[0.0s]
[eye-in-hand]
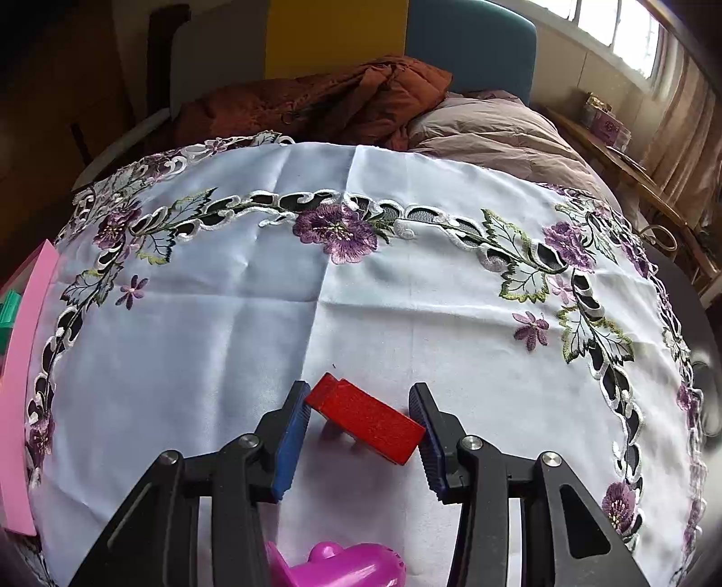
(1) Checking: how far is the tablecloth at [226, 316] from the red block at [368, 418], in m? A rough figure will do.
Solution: 0.10 meters.
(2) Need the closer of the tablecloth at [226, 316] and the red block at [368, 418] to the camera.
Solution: The red block.
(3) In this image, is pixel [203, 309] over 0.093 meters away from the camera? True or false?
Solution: True.
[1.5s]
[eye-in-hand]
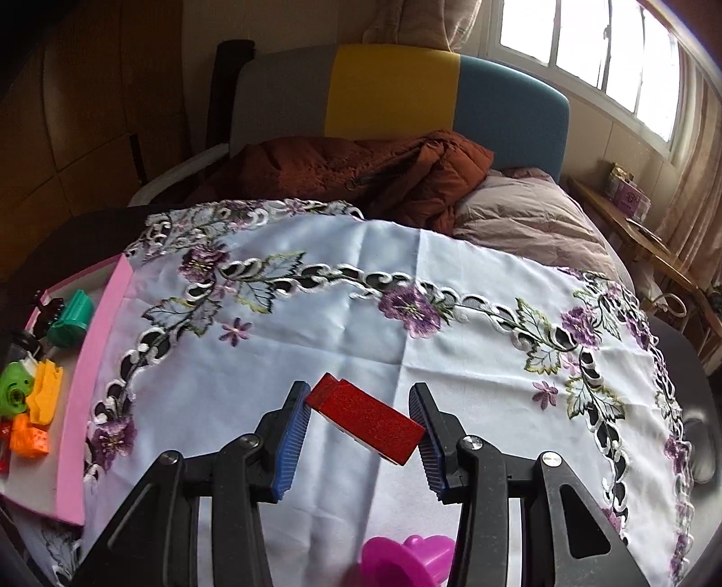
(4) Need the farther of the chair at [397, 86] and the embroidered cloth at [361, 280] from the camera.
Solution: The chair.
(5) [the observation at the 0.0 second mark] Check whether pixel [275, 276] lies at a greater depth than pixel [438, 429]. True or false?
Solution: True.
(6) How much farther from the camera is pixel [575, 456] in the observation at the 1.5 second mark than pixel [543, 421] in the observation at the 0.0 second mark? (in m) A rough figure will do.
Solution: 0.03 meters.
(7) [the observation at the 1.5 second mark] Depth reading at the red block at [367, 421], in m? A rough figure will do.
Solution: 0.09 meters.
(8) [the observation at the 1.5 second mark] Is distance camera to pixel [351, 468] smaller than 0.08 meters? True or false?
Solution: False.
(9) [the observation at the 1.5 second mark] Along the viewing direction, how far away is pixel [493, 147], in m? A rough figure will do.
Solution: 0.62 meters.
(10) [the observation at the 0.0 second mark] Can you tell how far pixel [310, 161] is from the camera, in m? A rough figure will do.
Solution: 0.23 meters.
